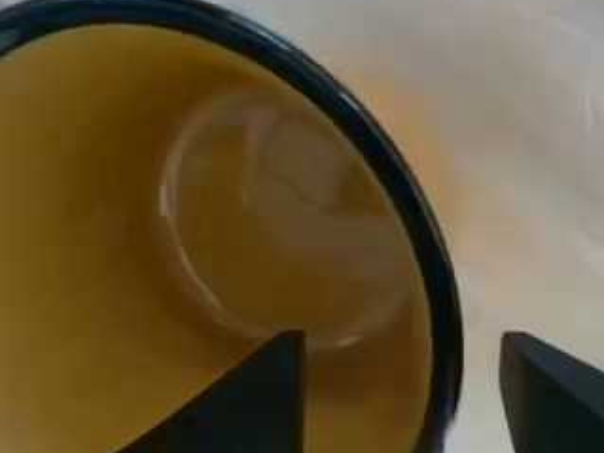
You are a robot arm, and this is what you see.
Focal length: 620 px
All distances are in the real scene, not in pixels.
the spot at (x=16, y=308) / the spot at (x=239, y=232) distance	3 inches
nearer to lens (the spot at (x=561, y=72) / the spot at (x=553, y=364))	The spot at (x=553, y=364)
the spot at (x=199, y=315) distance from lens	8 inches
